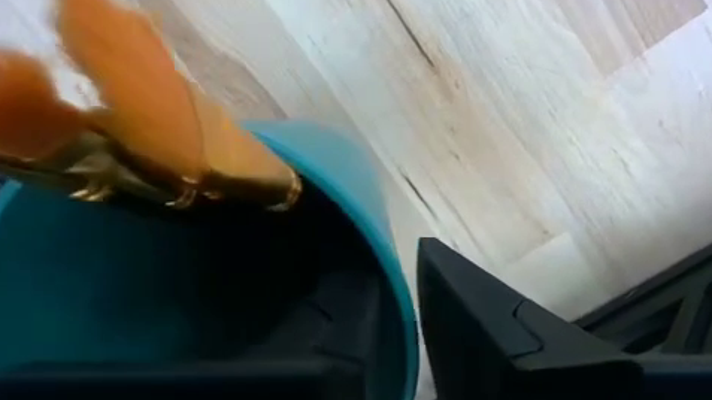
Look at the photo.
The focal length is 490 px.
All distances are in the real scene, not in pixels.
distance from point (466, 306) to point (573, 203) is roughly 0.14 m
The z-distance from the camera to point (466, 306) is 0.07 m.
Seen from the camera, point (573, 203) lies at a depth of 0.20 m.
From the look of it, point (406, 166) is 0.20 m from the camera.
The camera sees point (379, 61) at a depth of 0.19 m.
The range from the camera to point (348, 26) is 0.19 m.
Point (667, 290) appears at a camera distance of 0.19 m.
